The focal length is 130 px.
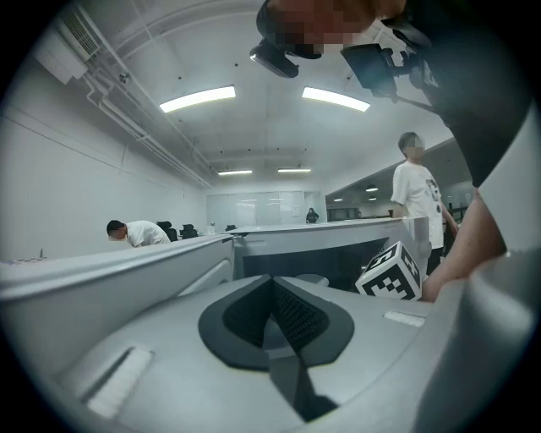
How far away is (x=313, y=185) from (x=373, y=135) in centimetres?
339.7

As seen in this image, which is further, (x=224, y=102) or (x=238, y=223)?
(x=238, y=223)

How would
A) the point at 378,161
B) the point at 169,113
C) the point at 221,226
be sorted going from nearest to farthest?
the point at 169,113 → the point at 378,161 → the point at 221,226

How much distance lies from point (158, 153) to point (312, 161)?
6089 mm

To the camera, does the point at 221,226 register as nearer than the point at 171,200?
No

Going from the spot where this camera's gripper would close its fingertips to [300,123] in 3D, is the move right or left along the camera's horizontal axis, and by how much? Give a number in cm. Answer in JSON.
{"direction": "right", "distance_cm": 90.9}

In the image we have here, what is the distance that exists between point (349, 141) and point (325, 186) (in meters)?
2.478

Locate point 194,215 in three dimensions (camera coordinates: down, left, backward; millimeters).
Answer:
(34, 3164, -4854)

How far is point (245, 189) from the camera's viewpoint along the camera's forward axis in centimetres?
586.3

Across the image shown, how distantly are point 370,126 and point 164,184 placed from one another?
21.918 ft

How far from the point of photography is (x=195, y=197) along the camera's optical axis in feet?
16.692

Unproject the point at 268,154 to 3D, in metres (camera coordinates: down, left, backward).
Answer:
(-2.604, 0.106, -5.208)

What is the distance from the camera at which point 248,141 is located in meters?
4.167

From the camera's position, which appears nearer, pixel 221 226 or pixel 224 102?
pixel 224 102

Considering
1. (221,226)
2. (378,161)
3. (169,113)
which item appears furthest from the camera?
(221,226)

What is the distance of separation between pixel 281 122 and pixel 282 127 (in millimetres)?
256

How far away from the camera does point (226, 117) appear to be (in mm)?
2899

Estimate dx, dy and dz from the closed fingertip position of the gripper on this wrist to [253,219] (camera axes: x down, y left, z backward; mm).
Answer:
(179, 822, -5706)

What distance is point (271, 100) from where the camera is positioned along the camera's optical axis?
2485 millimetres

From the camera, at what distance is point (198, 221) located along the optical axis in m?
5.083

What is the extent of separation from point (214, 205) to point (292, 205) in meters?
3.743

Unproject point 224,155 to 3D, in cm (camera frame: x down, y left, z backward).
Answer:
(-246.1, 192.3, -483.9)

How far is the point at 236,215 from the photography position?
578.1cm

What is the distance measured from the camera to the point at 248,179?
19.324ft

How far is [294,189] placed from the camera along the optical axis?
6.005 meters

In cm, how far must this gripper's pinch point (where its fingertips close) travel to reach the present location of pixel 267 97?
362.7
